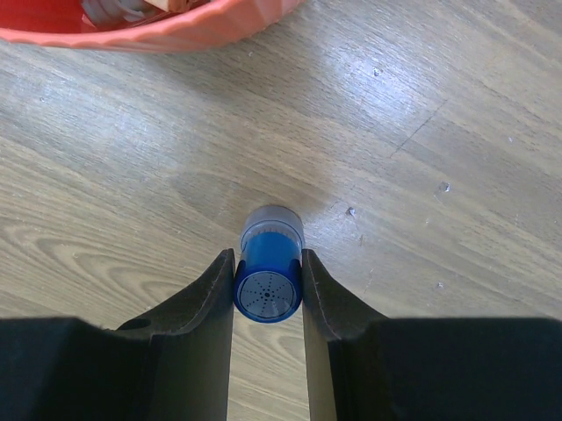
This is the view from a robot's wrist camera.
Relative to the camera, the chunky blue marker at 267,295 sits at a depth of 12.5 centimetres.
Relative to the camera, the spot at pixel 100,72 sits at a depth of 15.4 centimetres.
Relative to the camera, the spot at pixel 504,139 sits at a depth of 16.4 centimetres.
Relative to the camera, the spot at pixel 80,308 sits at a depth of 20.6 centimetres.
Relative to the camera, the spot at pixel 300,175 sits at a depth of 17.2 centimetres.
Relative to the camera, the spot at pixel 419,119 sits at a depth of 16.1 centimetres.
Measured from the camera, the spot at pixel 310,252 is 14.0 centimetres away.
